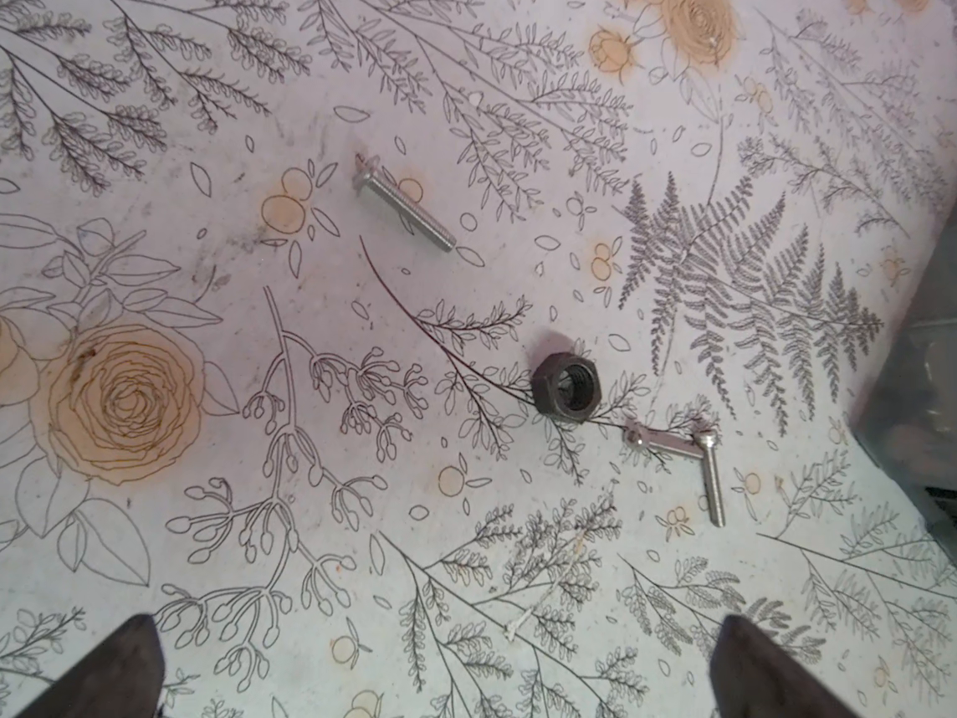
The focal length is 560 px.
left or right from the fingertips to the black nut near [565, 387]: Right.
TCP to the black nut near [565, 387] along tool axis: 4.0 in.
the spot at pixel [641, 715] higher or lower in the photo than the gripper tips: Lower.
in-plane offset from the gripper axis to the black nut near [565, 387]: Right: 1.6 in and down: 0.8 in.
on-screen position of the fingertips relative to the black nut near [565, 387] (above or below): Below.
